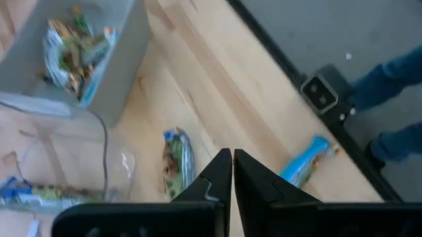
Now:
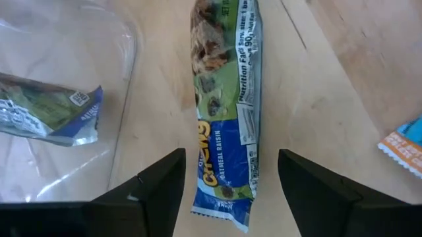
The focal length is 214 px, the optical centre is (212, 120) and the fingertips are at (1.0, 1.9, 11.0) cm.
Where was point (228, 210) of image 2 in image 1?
out of view
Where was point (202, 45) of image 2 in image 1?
[167, 166]
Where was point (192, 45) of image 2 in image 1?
[163, 166]
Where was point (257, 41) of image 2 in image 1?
[191, 163]
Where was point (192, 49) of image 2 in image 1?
[163, 168]
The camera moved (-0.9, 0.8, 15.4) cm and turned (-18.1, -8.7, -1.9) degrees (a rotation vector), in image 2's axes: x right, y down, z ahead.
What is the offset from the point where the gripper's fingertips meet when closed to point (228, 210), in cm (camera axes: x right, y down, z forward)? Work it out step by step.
Same point in image 1: out of view, so can't triangulate
Estimated depth ≈ 10.1 cm
Right of the camera = (x - centre x) × depth / focal length = (228 - 212) × 10.1 / 214 = 0.8 cm
Down from the camera = (y - centre y) × depth / focal length = (210 - 120) × 10.1 / 214 = 4.2 cm
From the fingertips = (right, down, depth) - fingertips = (0.8, 4.2, 10.1) - (1.0, 1.9, 11.0) = (-0.2, 2.3, -0.9) cm
Between the fingers? no
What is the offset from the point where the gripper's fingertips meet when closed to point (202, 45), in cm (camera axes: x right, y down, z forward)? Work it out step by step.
Same point in image 1: (167, 166)
Lens distortion: small
Without the rotation = (167, 166) rotated by (18.1, 8.7, 1.9) degrees = (200, 96)
Parallax in y = 96 - 45 = 51 px
Pixels from centre = 96 - 120 = -24 px
Depth = (focal length × move down - pixels from centre × move ahead) / parallax = (214 × 0.8 - (-24) × 15.4) / 51 = (171.2 - (-369.6)) / 51 = 540.8 / 51 = 10.6 cm
Right of the camera = (x - centre x) × depth / focal length = (202 - 212) × 10.6 / 214 = -0.5 cm
Down from the camera = (y - centre y) × depth / focal length = (45 - 120) × 10.6 / 214 = -3.7 cm
From the fingertips = (right, down, depth) - fingertips = (-0.5, -3.7, 10.6) - (1.0, 1.9, 11.0) = (-1.5, -5.6, -0.4) cm
Between the fingers? no
